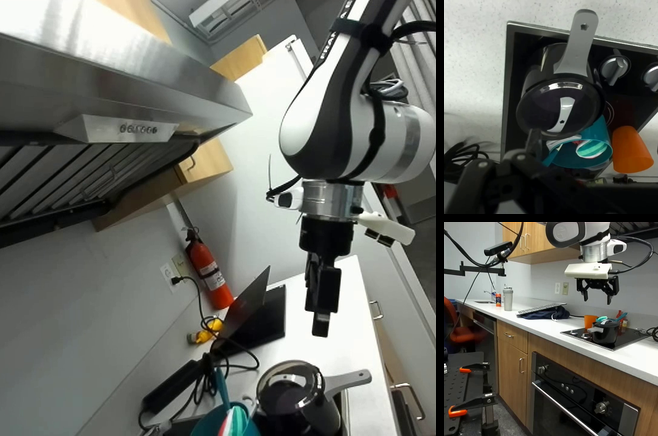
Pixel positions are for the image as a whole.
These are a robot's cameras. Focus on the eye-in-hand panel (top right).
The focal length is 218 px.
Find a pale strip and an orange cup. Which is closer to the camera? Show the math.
Pale strip: pixel (565, 111), depth ≈ 27.0 cm
Orange cup: pixel (630, 151), depth ≈ 41.5 cm
Comparison: 27.0 < 41.5
Closer: pale strip
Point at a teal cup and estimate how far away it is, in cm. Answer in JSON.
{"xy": [596, 129], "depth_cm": 36.3}
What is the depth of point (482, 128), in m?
0.47
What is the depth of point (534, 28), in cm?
28.7
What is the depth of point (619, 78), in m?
0.36
